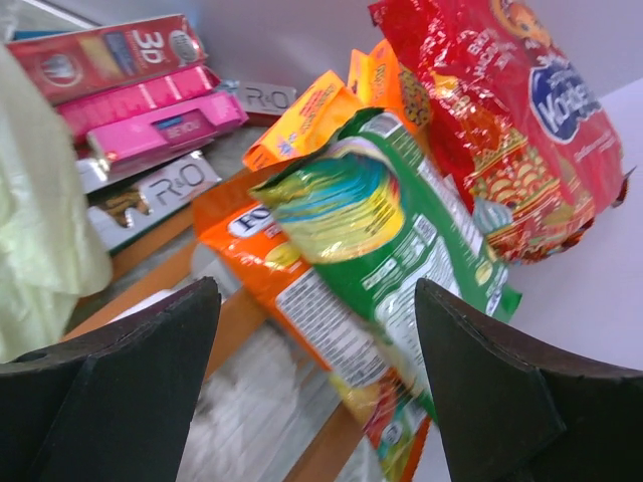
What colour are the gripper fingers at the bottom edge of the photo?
Black
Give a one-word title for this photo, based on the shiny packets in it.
Snacks
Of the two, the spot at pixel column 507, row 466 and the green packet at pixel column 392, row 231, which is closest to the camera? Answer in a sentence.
In the comparison between the spot at pixel column 507, row 466 and the green packet at pixel column 392, row 231, the closer to the camera is the spot at pixel column 507, row 466.
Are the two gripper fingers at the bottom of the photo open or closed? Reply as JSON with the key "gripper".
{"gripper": "open"}
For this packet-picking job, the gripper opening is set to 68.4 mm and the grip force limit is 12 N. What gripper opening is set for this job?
68.4 mm
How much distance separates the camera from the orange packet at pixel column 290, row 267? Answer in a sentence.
The estimated depth of the orange packet at pixel column 290, row 267 from the camera is 18.5 cm.
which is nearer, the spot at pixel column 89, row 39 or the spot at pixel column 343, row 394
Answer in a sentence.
From the camera's viewpoint, the closer of the spot at pixel column 89, row 39 and the spot at pixel column 343, row 394 is the spot at pixel column 343, row 394.
